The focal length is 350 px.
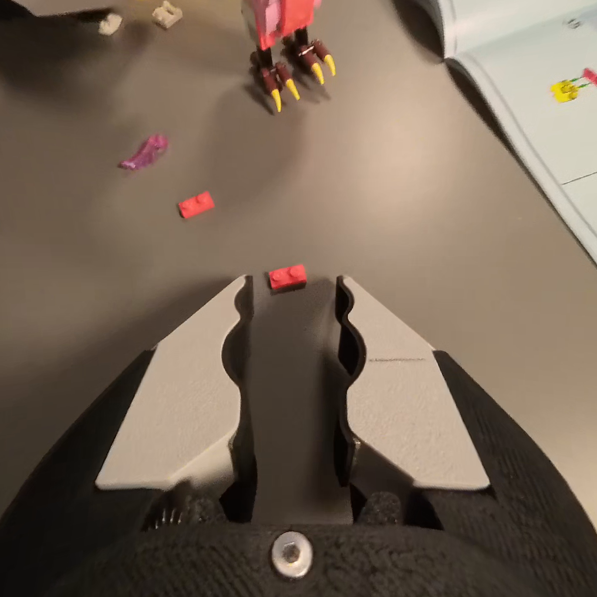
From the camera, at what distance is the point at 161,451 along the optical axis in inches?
2.64

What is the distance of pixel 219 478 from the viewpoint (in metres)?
0.069

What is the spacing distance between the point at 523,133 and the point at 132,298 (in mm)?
208

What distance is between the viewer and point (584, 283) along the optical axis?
15.0cm

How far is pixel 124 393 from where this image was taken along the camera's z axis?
0.080 m

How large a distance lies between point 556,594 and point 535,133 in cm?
19.5

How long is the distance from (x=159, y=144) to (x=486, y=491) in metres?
0.209

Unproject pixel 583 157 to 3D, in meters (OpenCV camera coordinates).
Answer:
(0.135, -0.066, 0.170)

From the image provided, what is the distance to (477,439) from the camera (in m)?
0.070

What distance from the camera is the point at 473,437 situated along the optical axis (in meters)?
0.070

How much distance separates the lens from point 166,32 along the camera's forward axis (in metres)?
0.237

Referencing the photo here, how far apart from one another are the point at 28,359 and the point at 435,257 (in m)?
0.193

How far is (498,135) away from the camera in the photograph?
0.182m

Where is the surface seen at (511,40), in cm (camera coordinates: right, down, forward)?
(11.7, -14.1, 20.0)

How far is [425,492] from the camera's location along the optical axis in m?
0.061

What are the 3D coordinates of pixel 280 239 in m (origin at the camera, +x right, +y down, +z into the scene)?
(-0.009, -0.028, 0.171)
